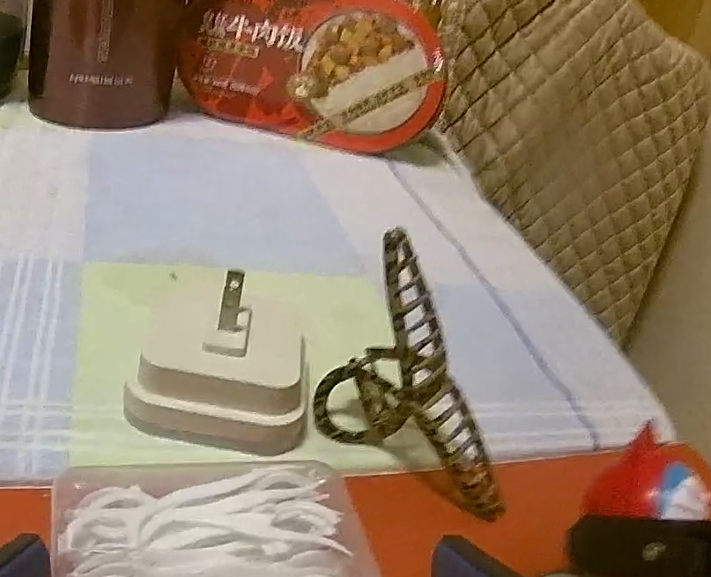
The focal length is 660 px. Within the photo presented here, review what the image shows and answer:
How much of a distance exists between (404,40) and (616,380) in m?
0.295

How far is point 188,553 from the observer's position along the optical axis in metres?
0.157

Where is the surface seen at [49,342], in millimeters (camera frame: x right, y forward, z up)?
(-123, 244, -20)

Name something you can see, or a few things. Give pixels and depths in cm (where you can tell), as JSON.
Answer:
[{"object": "white plug adapter", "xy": [221, 388], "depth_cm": 21.5}, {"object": "clear floss-pick box", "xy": [218, 573]}]

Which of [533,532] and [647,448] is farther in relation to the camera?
[533,532]

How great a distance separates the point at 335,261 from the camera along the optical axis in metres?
0.360

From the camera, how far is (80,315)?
26.4 centimetres

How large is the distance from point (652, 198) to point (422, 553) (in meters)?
0.681

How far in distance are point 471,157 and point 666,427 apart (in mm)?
376

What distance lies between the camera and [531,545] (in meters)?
0.226

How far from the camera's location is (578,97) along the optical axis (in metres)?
0.658

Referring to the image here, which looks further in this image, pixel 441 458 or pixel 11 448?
pixel 441 458

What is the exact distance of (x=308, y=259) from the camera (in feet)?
1.163

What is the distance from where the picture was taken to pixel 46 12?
0.405m

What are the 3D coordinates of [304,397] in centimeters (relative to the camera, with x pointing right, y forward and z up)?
(-1.8, 23.3, -3.9)

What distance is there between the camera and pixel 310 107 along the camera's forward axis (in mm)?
499

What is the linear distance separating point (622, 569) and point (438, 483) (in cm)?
9.2

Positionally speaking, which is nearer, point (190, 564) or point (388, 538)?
point (190, 564)
